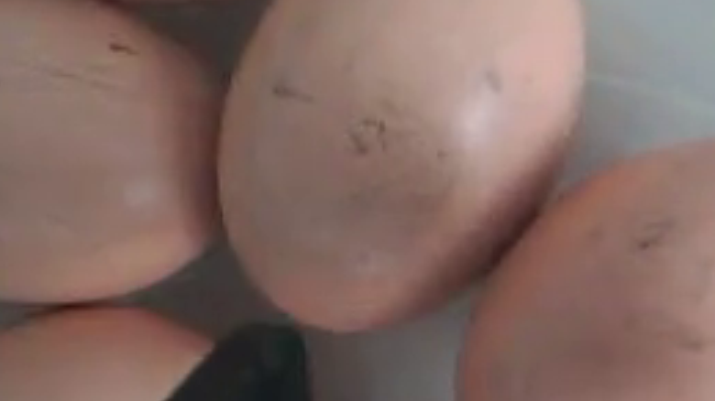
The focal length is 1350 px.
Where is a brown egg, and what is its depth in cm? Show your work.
Pixel: (411, 78)
Edges: (273, 6), (529, 210)
Span in the image = sqrt((529 - 273)^2 + (210 - 6)^2) = 327 px
Real span ≈ 3.9 cm
Depth = focal length * real span / span in the image = 1350 * 3.9 / 327 = 16.1 cm
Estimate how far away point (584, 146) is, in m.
0.20
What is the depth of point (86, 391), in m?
0.17
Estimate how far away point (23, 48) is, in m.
0.17
